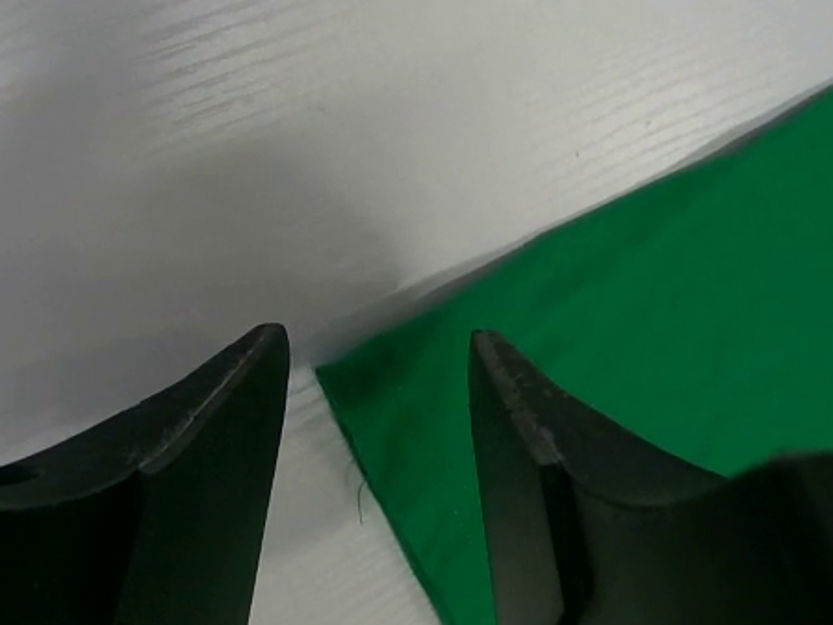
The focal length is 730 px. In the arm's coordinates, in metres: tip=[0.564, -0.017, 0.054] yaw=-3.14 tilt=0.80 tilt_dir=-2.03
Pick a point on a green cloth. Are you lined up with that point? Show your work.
Green cloth: at (796, 293)
Spot straight below the gripper: (342, 317)
Gap right in the image ≈ 0.150 m
Gap up in the image ≈ -0.006 m, after correcting for the viewing angle (in raw pixels, the point is above the landing spot)
Image right, in the arm's axes = (cos(yaw), sin(yaw)) = (cos(-3.14), sin(-3.14)) = (-1.000, -0.002)
Image up, in the arm's axes = (-sin(yaw), cos(yaw)) = (0.002, -1.000)
Move = gap right × image right + gap up × image up = 0.150 × (-1.000, -0.002) + (-0.006) × (0.002, -1.000) = (-0.150, 0.006) m
Goal = tip + move = (0.564, -0.017) + (-0.150, 0.006) = (0.414, -0.011) m
Distance to move = √((-0.150)² + 0.006²) = 0.150 m
Lined up (within 0.02 m)? 0.150 ≥ 0.02, so no
